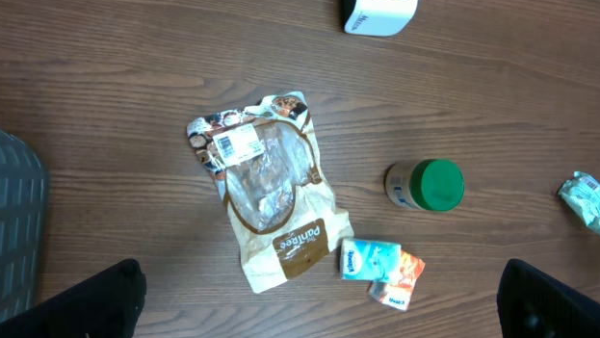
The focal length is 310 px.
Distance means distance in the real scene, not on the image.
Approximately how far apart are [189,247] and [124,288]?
0.315 metres

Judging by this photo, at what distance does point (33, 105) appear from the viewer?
342 millimetres

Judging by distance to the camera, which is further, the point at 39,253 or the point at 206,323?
the point at 206,323

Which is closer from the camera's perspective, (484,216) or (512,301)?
(512,301)

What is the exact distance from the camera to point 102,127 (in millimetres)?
359

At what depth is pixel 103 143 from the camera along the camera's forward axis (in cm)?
35.9

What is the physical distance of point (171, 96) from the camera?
381 millimetres

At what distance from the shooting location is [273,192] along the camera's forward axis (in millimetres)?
385

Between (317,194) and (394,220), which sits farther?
(394,220)

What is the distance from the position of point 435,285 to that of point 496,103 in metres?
0.316

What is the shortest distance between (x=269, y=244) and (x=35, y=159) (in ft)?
0.830

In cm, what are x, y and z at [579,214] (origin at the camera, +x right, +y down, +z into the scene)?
(48.1, 7.8, 52.8)

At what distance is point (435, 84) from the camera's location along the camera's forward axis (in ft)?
1.591

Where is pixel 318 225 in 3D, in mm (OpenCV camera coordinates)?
(23, 71, 393)

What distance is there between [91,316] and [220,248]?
12.98 inches

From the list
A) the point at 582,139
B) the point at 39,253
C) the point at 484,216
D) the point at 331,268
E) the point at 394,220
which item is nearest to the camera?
the point at 39,253

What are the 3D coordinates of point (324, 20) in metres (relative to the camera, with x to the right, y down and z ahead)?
(0.034, -0.209, 0.438)

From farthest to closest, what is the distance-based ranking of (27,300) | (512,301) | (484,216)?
1. (484,216)
2. (27,300)
3. (512,301)

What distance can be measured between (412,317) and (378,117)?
0.989 ft

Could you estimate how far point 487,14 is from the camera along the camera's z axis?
518 mm

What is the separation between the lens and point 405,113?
1.535 feet

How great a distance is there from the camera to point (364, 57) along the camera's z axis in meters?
0.453

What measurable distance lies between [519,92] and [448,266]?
324mm
